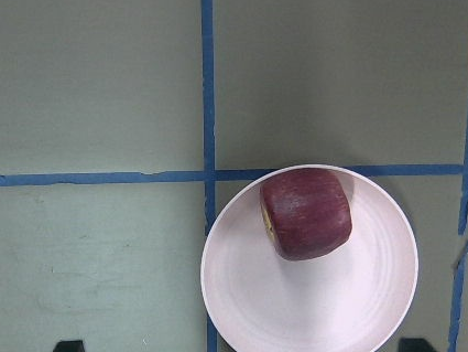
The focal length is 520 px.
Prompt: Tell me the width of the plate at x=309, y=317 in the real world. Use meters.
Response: 0.197 m

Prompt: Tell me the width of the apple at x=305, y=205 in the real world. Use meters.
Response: 0.066 m

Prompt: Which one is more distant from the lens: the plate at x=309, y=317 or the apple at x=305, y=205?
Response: the plate

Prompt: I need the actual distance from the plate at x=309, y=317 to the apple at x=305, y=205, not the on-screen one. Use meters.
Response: 0.144 m

